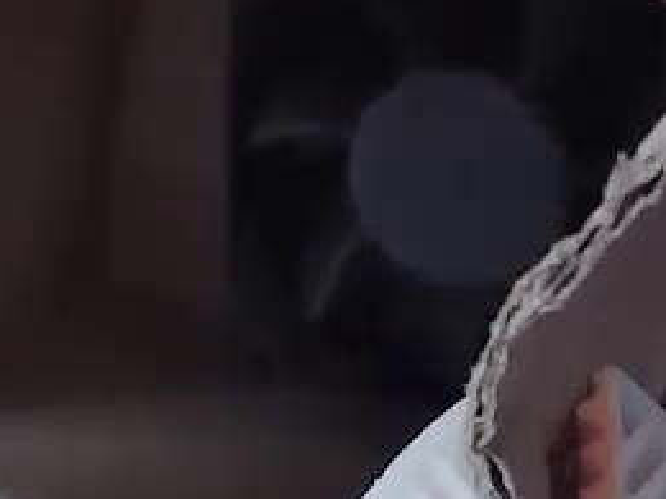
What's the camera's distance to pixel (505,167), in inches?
Pixel (505,167) sits about 9.8 in away.
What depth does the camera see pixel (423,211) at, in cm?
Looks like 25.6 cm.
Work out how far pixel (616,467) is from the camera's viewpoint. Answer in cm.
Maybe 14.0 cm.
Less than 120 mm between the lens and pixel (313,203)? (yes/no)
no
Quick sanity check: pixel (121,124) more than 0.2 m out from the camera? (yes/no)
yes
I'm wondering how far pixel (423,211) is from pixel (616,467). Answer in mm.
roughly 120 mm
